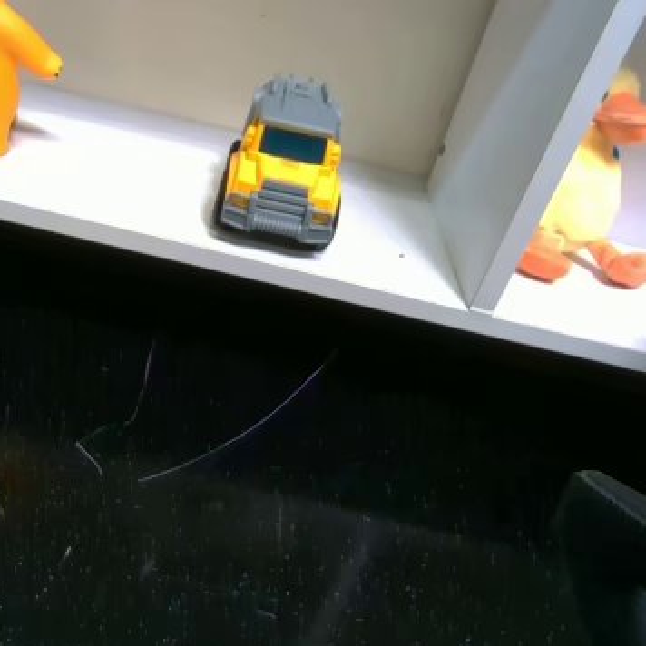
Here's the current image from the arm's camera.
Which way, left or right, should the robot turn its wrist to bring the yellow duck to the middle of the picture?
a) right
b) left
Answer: a)
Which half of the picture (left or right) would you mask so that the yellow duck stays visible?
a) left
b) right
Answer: a)
